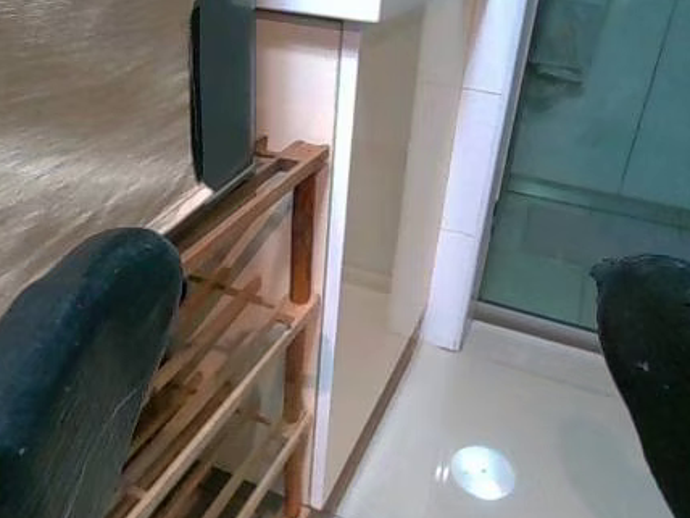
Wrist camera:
Q: quick check: pixel (318, 278) or pixel (155, 144) closer to cam?
A: Pixel (155, 144)
Q: Straight-line distance, pixel (318, 278) to pixel (155, 144)?
A: About 35.7cm
Q: Tell me how far into the scene pixel (310, 81) sits, measured from the camera.
A: About 60.9cm
